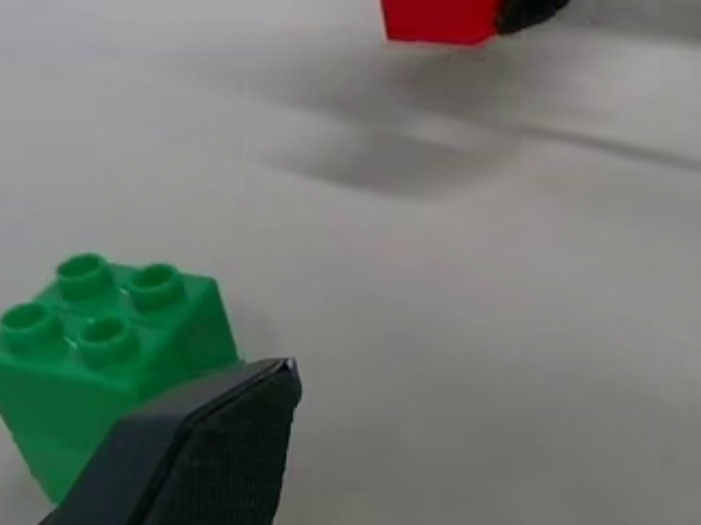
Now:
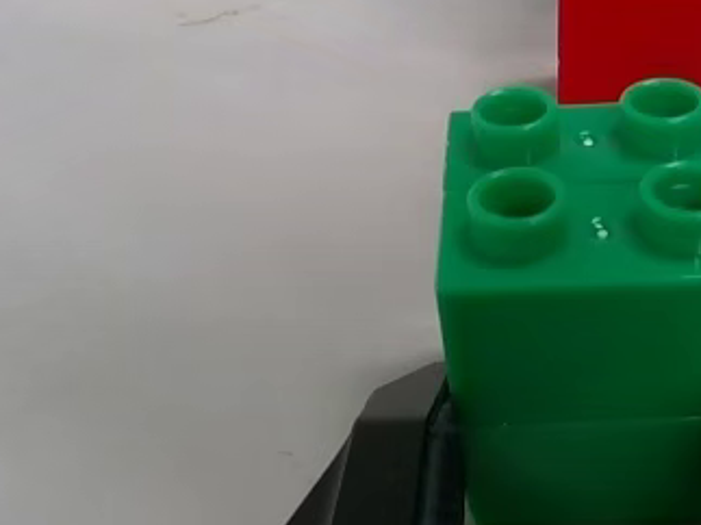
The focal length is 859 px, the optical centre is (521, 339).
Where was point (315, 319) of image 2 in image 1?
[269, 289]
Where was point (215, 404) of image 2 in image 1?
hidden
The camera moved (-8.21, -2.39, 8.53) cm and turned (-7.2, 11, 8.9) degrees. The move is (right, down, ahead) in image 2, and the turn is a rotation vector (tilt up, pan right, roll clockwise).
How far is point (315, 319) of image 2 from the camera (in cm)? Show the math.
In image 1: (269, 289)
Lens distortion: small
Without the rotation = (269, 289) rotated by (7.2, -11, -8.9) degrees = (58, 228)
Shift in x = 58 - 315 = -257 px
Pixels from centre = 58 - 521 = -463 px
Depth = (focal length · move right - pixels from centre · move ahead) / shift = (859 · (-8.21) - (-463) · 8.53) / (-257) = (-7052.39 - (-3949.39)) / (-257) = -3103 / (-257) = 12.1 cm
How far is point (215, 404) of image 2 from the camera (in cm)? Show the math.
In image 1: hidden, so can't triangulate
Depth by eye ≈ 11.0 cm
